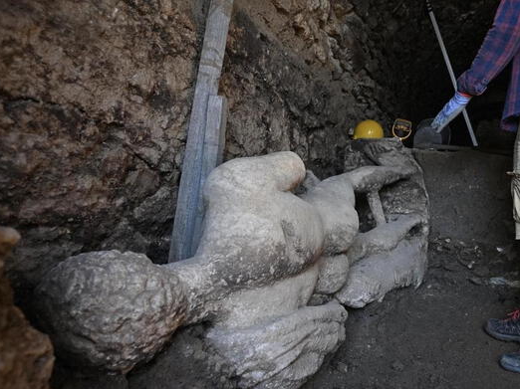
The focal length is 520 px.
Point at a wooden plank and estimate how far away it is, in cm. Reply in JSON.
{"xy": [209, 159], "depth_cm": 184.3}
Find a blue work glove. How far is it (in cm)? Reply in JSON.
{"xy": [450, 110], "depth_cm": 218.6}
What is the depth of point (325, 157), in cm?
285.1
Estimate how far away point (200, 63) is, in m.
1.852
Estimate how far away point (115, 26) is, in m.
1.612
